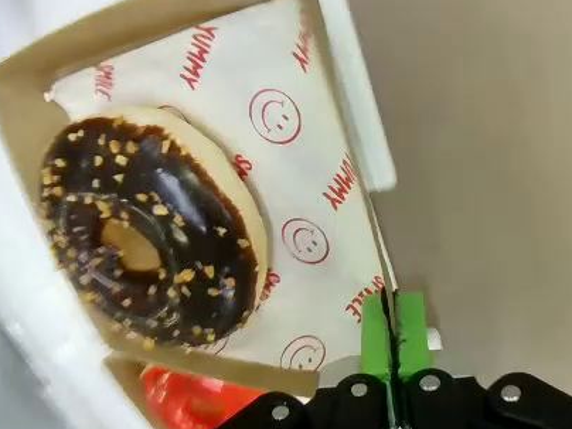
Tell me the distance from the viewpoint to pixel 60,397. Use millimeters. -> 373
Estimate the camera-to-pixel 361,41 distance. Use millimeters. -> 227
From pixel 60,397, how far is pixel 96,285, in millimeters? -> 262
